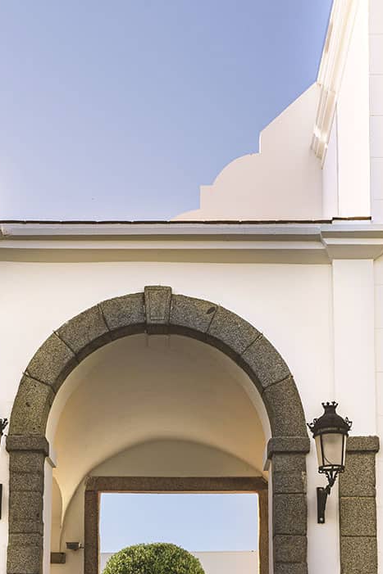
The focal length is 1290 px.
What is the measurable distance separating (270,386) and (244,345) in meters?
0.39

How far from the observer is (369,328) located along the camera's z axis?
32.8 ft

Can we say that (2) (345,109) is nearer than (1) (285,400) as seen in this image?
No

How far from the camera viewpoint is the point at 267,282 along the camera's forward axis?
10238 millimetres

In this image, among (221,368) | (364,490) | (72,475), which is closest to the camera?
(364,490)

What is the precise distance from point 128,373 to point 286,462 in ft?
8.81

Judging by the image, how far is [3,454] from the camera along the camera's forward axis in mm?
9783

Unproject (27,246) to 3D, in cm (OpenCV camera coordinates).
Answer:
(-129, -32, 1019)

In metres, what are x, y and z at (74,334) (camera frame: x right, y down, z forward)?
(-0.92, 0.37, 10.08)

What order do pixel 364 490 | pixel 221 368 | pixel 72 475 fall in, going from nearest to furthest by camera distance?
pixel 364 490, pixel 221 368, pixel 72 475

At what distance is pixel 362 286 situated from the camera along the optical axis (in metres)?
10.1

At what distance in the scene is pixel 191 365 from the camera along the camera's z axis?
11.7 m

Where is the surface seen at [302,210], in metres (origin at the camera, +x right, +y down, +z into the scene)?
(1.33, -0.91, 15.61)

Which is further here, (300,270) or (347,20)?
(347,20)

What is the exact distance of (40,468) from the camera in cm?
977

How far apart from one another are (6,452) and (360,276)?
3.06 meters

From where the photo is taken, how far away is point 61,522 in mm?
14261

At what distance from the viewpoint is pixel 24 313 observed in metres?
10.1

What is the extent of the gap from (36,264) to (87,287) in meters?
0.44

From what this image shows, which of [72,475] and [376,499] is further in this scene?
[72,475]

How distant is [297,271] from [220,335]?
2.63 ft

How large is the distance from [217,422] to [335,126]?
135 inches

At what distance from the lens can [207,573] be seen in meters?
22.3
